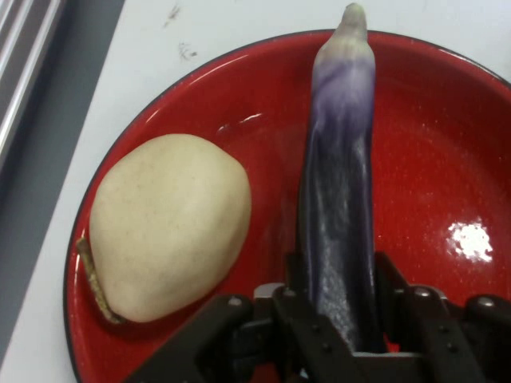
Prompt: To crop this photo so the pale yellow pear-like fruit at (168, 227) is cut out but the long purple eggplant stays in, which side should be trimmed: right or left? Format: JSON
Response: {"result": "left"}

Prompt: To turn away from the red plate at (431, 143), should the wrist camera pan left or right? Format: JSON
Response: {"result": "left"}

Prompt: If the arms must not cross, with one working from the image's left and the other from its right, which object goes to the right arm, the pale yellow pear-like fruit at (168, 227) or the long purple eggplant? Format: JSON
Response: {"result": "the long purple eggplant"}

